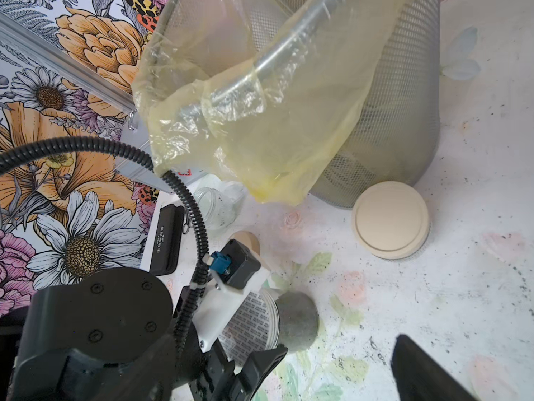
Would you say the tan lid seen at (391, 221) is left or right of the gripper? Right
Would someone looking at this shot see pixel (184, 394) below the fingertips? Yes
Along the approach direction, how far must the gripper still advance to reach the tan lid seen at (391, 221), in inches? 7 inches
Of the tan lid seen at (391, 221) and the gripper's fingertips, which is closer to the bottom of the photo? The gripper's fingertips
